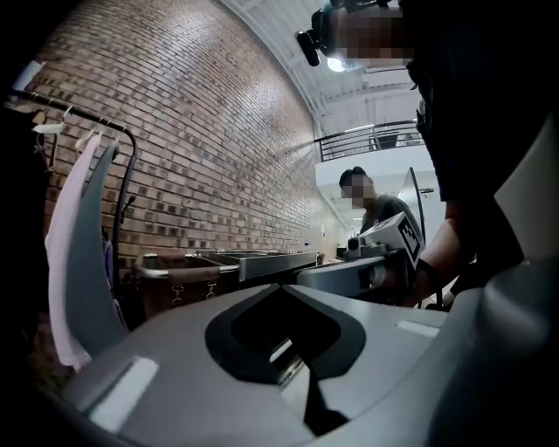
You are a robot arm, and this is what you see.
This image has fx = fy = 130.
The brick wall near (202, 132) to the spot at pixel (341, 146), how far in meters? Digits only. 3.43
Say how far the spot at pixel (219, 279) is from the spot at pixel (391, 144). I need it in meters. Digits only. 4.01
Determine whether the brick wall near (202, 132) is positioned at a distance of less than 0.5 m from the camera. True or false? False
How far apart, point to point, are the spot at pixel (317, 200) and the spot at pixel (377, 183) in meters? Digits only. 1.50
What is the depth value of the spot at pixel (219, 279) in meters? Digits only. 0.39
